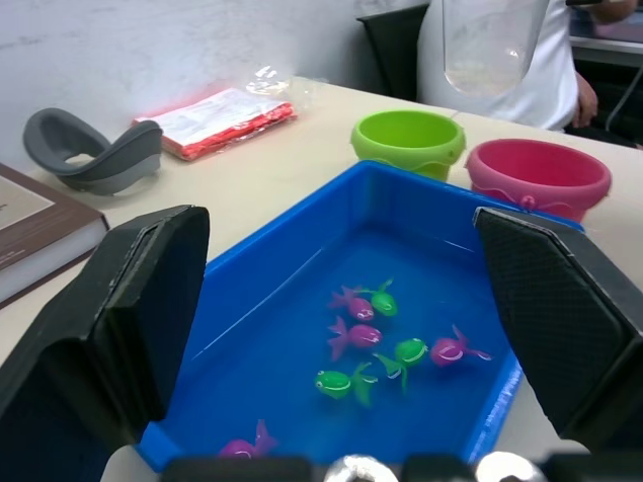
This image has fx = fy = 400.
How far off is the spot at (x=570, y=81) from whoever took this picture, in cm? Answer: 83.7 cm
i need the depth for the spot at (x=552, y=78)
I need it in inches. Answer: 32.9 in
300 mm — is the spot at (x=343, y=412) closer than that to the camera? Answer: yep
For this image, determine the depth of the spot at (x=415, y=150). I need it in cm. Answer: 34.8 cm
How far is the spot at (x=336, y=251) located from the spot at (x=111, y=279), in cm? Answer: 29.5 cm
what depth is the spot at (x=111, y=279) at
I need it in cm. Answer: 6.0 cm
